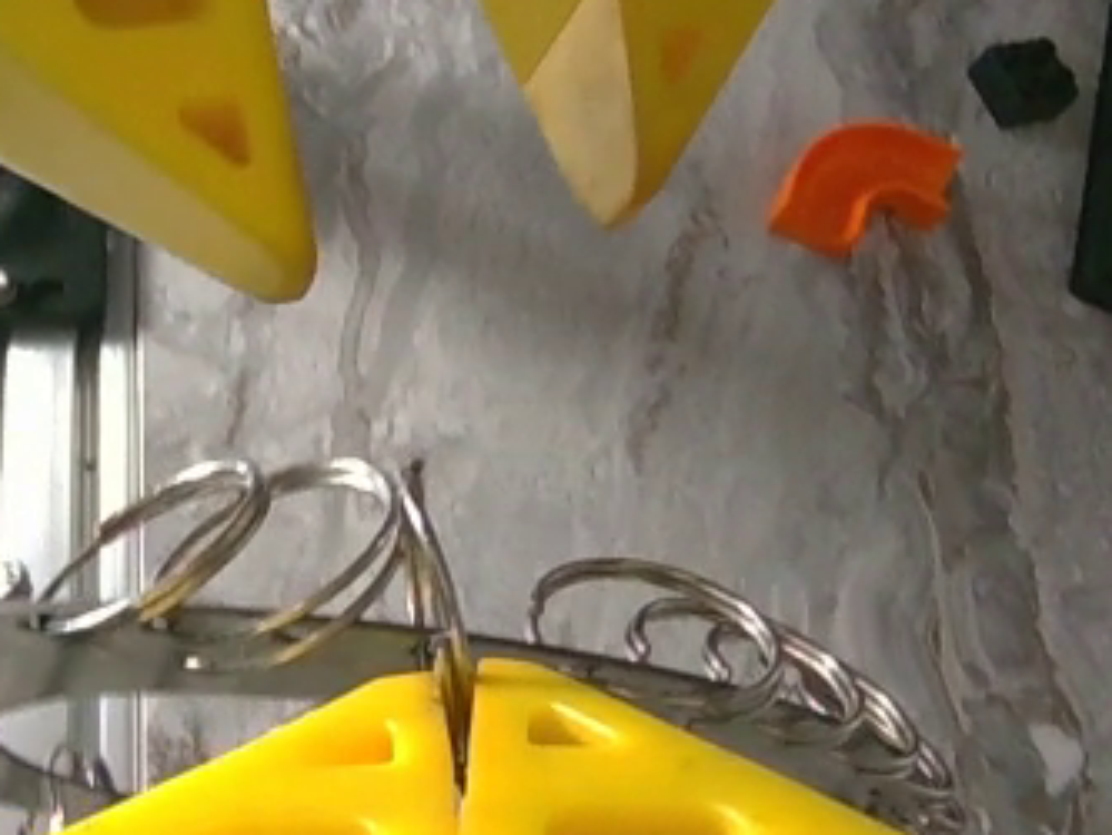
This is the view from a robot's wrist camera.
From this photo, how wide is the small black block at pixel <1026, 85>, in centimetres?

3.6 cm

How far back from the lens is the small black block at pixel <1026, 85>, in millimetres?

551 mm

